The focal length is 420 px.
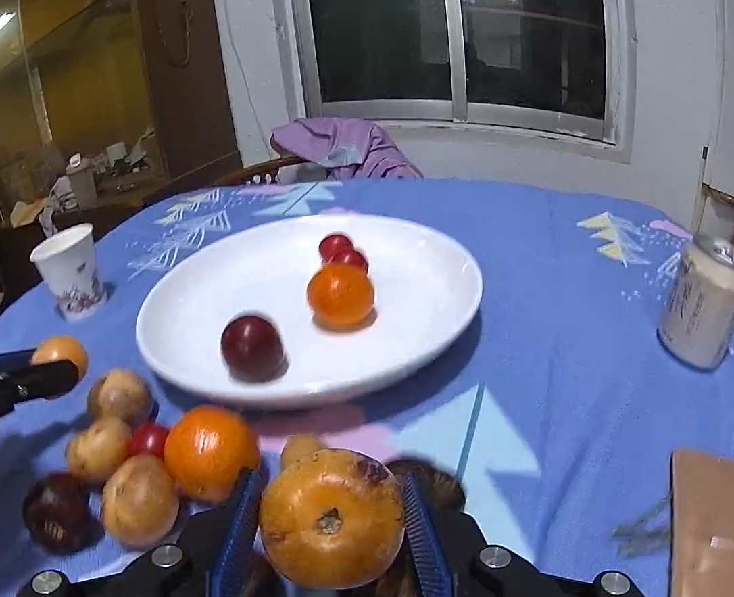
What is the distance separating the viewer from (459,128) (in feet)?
4.272

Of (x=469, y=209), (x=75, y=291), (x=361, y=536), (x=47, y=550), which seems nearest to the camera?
(x=361, y=536)

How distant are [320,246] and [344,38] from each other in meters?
1.338

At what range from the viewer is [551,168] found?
1.238 meters

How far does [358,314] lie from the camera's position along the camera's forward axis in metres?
0.280

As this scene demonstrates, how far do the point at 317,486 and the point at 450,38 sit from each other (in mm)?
1481

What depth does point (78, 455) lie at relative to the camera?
17.2cm

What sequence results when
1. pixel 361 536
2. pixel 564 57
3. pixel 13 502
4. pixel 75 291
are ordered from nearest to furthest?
pixel 361 536 → pixel 13 502 → pixel 75 291 → pixel 564 57

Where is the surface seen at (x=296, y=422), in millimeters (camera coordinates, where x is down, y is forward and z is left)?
(70, 229, 40)

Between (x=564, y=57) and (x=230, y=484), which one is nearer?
(x=230, y=484)

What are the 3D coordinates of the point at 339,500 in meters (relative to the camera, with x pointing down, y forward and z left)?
(0.052, 0.099, 0.007)

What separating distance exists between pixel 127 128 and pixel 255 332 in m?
1.332

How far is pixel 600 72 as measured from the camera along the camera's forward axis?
110.9 centimetres

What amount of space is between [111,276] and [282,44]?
121.5 centimetres

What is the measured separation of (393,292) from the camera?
1.092 feet

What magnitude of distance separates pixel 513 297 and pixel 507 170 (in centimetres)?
110.8

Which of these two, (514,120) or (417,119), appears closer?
(514,120)

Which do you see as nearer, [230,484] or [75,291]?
[230,484]

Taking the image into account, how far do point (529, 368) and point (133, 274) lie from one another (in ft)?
1.395

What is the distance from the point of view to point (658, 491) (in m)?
0.167

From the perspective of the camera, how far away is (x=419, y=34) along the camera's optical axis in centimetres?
125.3

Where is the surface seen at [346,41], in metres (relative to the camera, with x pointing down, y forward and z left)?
(-0.967, 1.339, 0.053)

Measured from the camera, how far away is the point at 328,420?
0.747ft
